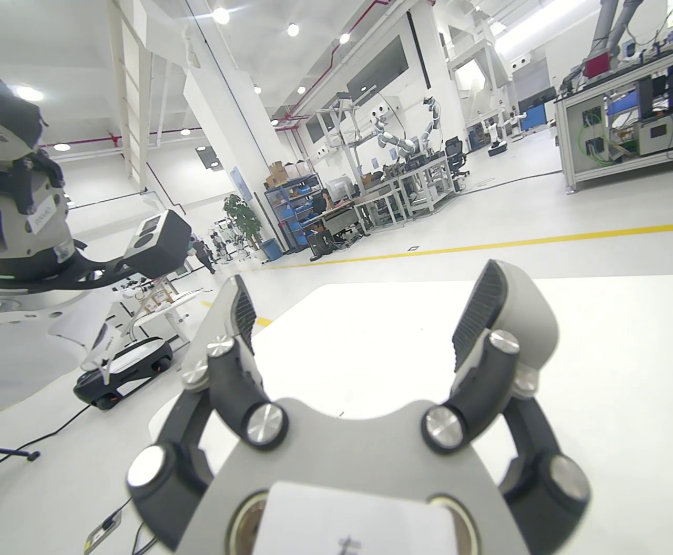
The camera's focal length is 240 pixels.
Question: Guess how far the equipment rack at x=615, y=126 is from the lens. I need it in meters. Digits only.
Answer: 2.24

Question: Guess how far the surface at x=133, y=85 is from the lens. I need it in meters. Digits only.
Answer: 5.06

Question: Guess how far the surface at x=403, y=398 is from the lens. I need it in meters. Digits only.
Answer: 0.33

